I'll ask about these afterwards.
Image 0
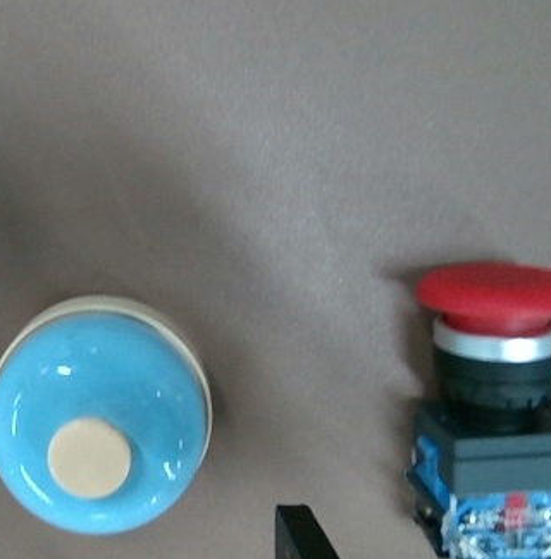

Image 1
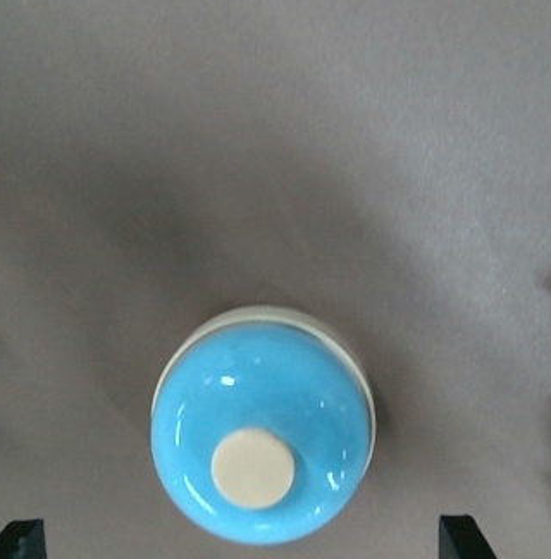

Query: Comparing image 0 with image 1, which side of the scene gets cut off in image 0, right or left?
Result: left
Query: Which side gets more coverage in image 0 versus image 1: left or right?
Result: right
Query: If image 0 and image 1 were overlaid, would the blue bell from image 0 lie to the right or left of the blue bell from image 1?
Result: left
